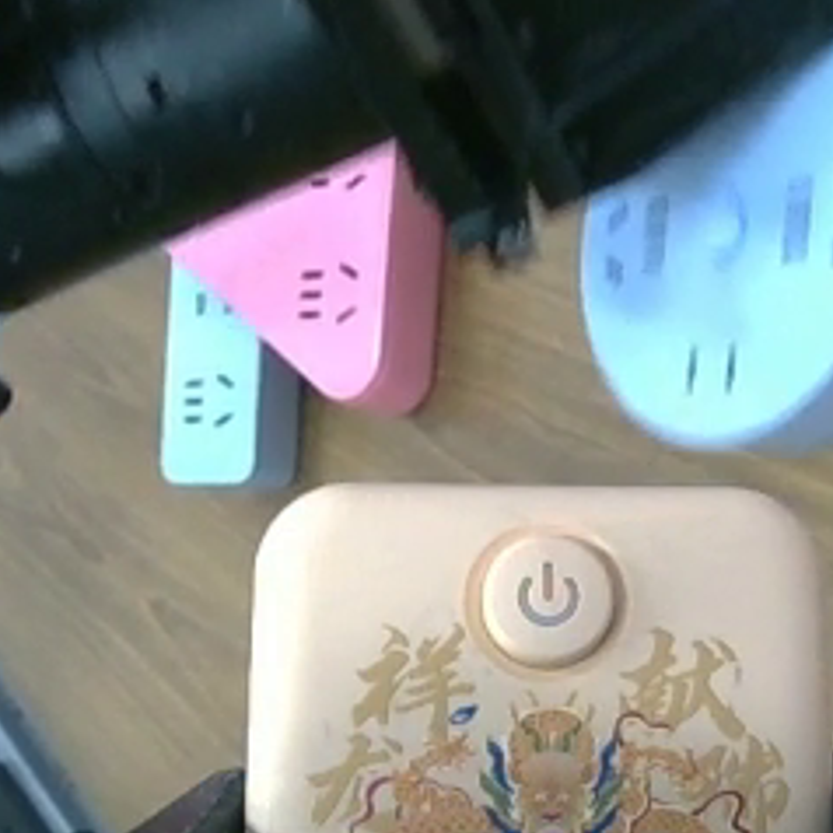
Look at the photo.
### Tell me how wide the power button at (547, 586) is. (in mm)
Approx. 12 mm

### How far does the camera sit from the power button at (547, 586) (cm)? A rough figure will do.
Approx. 13 cm

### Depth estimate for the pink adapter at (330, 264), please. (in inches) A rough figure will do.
Approx. 17 in

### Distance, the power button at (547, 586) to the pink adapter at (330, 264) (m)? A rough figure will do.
Approx. 0.33 m

